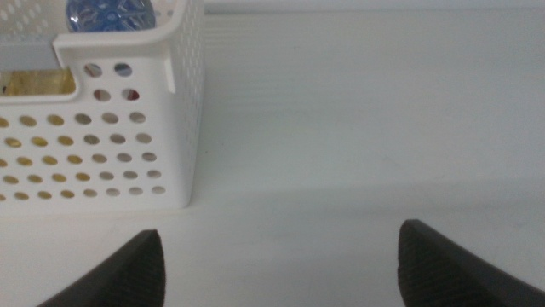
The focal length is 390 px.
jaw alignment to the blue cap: 13 centimeters to the left; 7 centimeters up
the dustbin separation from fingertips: 15 centimeters
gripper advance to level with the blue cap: 21 centimeters
